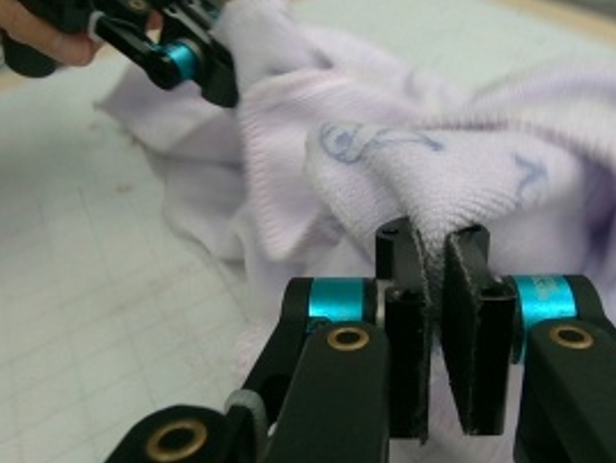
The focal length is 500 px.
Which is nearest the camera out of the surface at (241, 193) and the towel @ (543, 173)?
towel @ (543, 173)
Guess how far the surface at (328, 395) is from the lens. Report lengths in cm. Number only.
5.9
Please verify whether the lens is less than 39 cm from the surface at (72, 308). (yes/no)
yes
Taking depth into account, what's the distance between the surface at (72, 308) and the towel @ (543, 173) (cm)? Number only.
22.2
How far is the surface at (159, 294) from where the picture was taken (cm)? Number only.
24.5
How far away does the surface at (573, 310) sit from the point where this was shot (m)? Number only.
0.075
